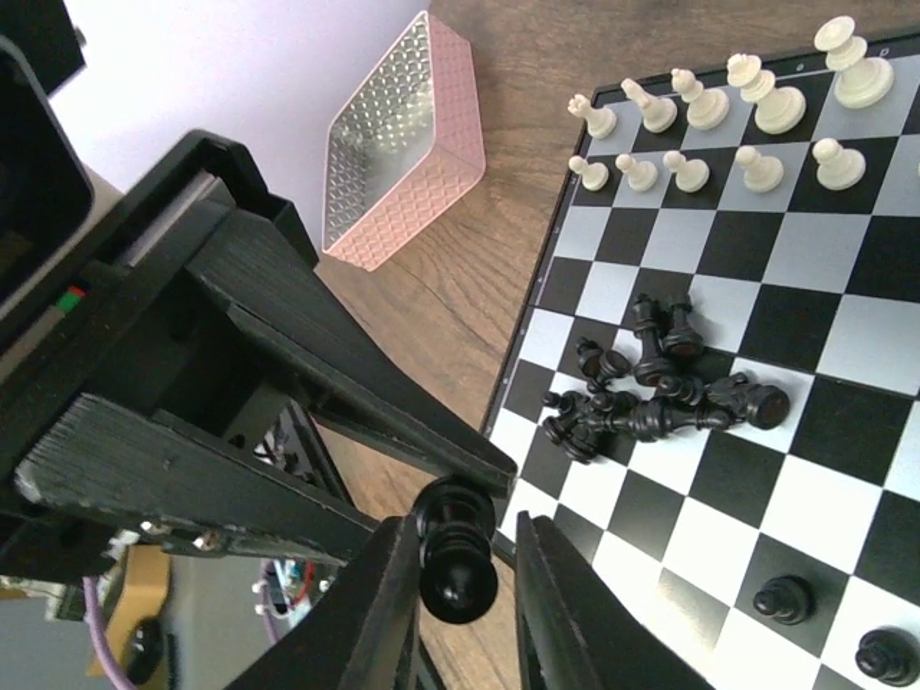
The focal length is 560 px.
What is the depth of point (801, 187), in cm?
23.3
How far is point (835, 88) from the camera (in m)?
0.226
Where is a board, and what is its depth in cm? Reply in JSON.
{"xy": [799, 273], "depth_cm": 22.5}
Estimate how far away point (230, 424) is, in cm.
14.3
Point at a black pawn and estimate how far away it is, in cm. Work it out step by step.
Location: (784, 600)
Endpoints: (783, 577), (783, 624)
Apparent span = 624 - 577 = 47 px
Actual span: about 1.6 cm
Depth = focal length * actual span / apparent span = 560 * 1.6 / 47 = 19.1 cm
